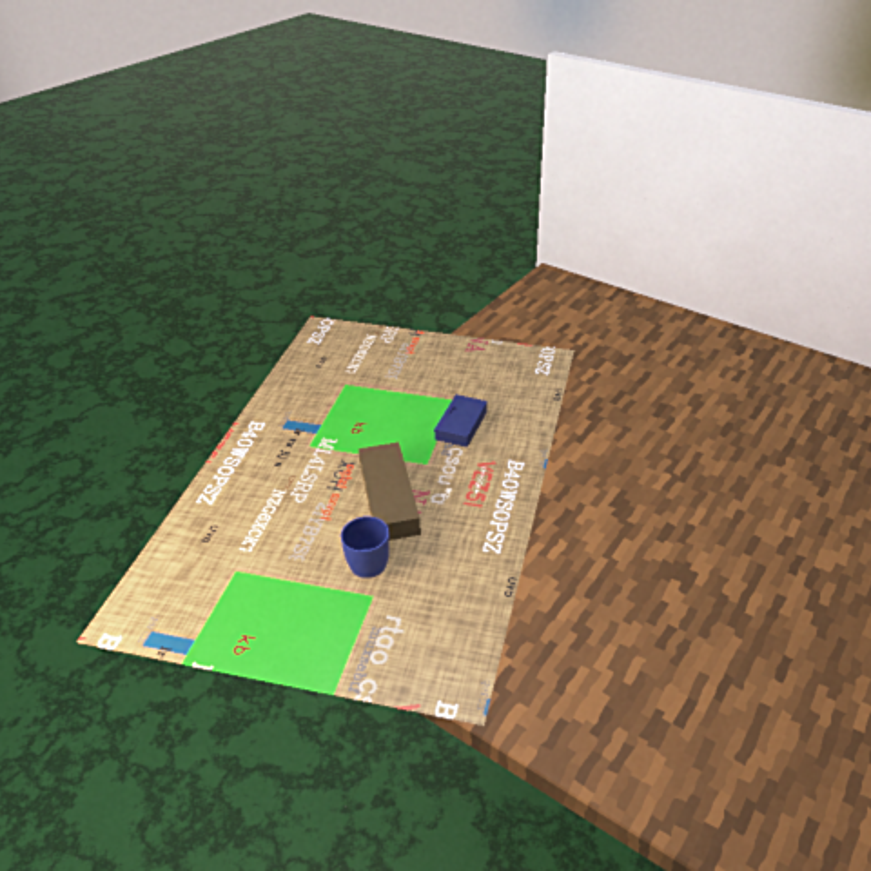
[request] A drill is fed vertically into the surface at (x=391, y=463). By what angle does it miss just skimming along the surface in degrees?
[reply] 90
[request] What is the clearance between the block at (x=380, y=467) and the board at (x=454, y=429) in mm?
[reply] 57
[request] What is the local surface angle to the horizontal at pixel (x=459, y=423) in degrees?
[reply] 1
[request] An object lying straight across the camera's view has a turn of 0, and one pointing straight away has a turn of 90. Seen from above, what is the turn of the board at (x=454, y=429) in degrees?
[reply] 68
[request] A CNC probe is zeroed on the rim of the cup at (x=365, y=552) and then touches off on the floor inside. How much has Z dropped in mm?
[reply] 47
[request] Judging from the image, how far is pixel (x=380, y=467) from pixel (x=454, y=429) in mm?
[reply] 125
